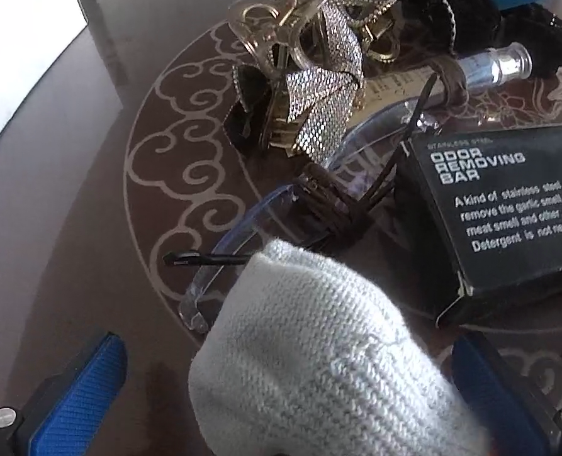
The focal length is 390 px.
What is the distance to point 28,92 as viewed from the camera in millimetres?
212

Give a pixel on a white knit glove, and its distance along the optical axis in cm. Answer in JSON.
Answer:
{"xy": [328, 392], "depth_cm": 7.0}

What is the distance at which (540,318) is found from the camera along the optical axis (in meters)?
0.120

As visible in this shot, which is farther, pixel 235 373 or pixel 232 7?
pixel 232 7

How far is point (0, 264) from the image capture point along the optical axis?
0.148m

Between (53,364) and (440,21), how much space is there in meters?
0.241

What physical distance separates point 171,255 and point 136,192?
0.039 metres

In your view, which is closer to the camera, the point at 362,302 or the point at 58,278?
the point at 362,302

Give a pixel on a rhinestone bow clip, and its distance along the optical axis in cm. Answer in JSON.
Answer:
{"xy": [322, 96], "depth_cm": 14.3}

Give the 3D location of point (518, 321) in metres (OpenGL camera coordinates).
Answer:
(0.087, -0.035, -0.121)

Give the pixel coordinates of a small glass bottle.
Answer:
(492, 68)

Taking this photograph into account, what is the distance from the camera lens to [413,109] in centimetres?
15.5

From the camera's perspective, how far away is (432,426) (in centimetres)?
6.6

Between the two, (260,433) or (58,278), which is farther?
(58,278)

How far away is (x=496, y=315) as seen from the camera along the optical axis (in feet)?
0.397

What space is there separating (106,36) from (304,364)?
0.947 ft

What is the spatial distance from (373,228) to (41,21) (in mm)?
258

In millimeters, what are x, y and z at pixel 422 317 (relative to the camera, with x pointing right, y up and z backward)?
(50, -32, -128)

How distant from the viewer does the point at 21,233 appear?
0.156 meters

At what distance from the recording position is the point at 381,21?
18.1 cm
